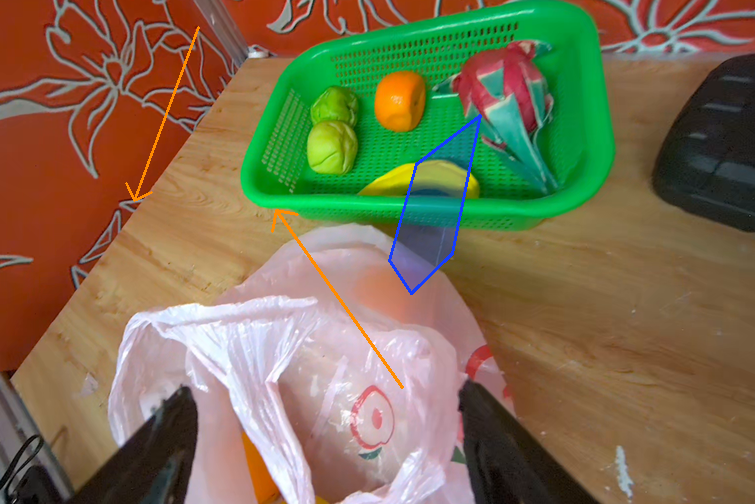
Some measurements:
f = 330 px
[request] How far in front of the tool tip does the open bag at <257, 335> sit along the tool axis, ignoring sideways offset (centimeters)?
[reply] 7.7 centimeters
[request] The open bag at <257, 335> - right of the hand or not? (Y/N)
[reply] N
